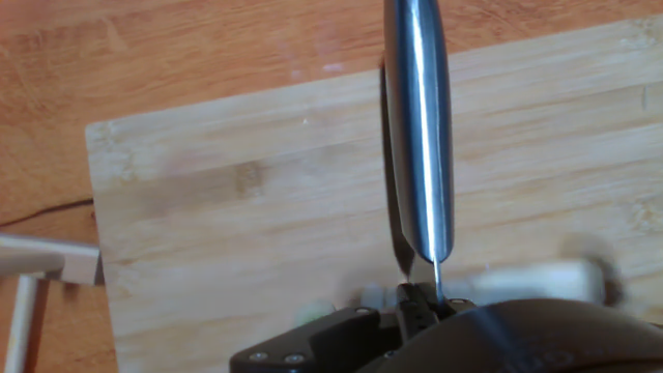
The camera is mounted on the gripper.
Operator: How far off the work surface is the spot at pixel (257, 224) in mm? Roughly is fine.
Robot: approx. 18 mm
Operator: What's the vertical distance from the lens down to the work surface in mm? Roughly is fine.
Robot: approx. 263 mm
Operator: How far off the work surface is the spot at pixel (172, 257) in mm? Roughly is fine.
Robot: approx. 19 mm
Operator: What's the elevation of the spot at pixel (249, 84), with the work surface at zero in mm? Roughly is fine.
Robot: approx. 0 mm
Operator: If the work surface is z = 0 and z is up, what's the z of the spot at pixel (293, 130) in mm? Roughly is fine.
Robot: approx. 18 mm
